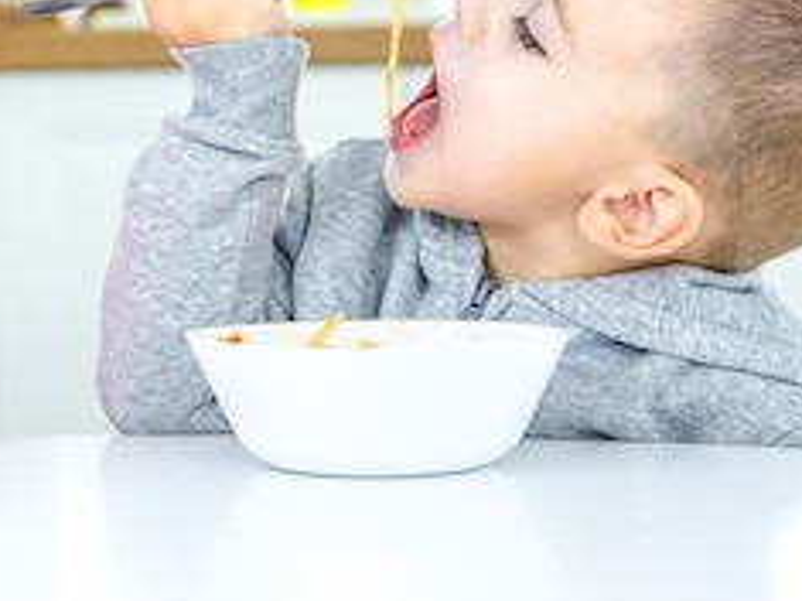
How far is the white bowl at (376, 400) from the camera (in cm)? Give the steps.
Endpoints: (188, 345), (566, 345)
Actual size ≈ 14.3 cm
Size in the image = 566 - 188 = 378 px
Focal length ≈ 2700 px
Depth = focal length * actual size / size in the image = 2700 * 14.3 / 378 = 102.1 cm
